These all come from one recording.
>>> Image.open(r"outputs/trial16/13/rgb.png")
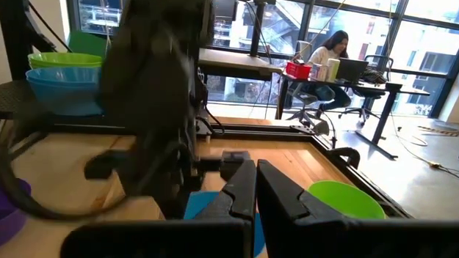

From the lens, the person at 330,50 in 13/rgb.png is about 2571 millimeters away.
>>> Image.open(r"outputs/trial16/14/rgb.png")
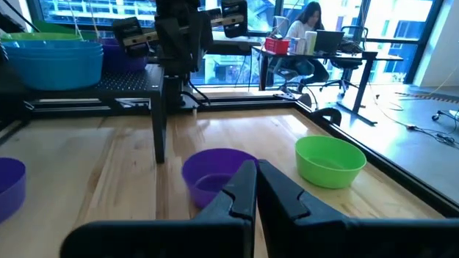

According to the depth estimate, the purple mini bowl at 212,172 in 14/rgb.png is 396 millimeters from the camera.
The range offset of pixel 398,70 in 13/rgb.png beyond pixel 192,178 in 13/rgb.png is 3627 millimeters.
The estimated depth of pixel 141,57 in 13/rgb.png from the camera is 164 millimeters.
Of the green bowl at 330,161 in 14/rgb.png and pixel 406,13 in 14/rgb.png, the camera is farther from pixel 406,13 in 14/rgb.png.
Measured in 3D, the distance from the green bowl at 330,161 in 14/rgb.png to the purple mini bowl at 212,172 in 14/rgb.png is 233 millimeters.
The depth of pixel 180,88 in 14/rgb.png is 636 millimeters.
